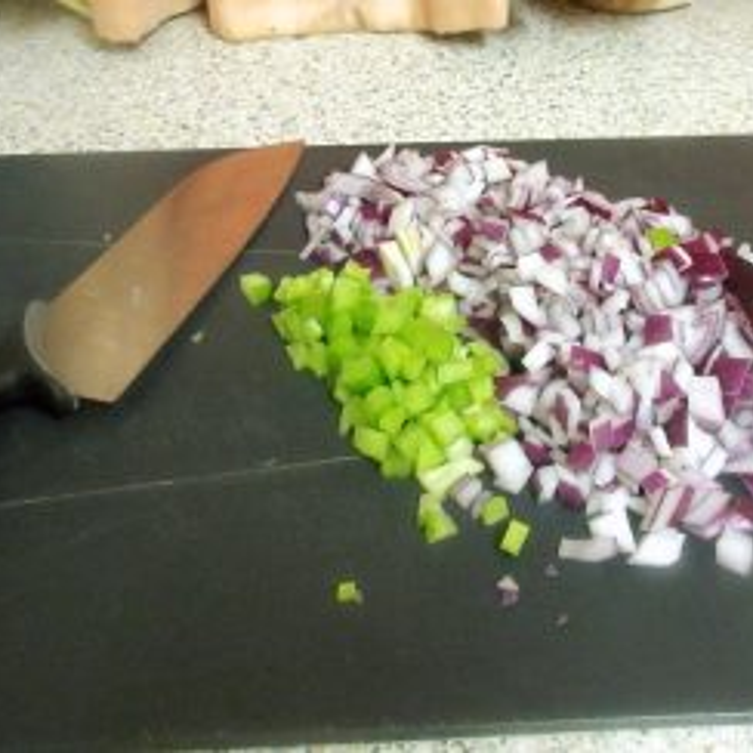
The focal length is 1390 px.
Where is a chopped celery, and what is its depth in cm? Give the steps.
Position in the image: (396, 374)
Edge pixels: (310, 276), (526, 529)
Size in the image = sqrt((526 - 310)^2 + (529 - 276)^2) = 333 px
True size: about 8.0 cm
Depth = focal length * true size / size in the image = 1390 * 8.0 / 333 = 33.4 cm
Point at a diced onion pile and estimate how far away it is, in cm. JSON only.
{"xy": [628, 353], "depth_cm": 34.0}
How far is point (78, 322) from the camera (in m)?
0.35
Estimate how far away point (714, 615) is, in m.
0.30
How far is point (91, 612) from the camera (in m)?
0.30
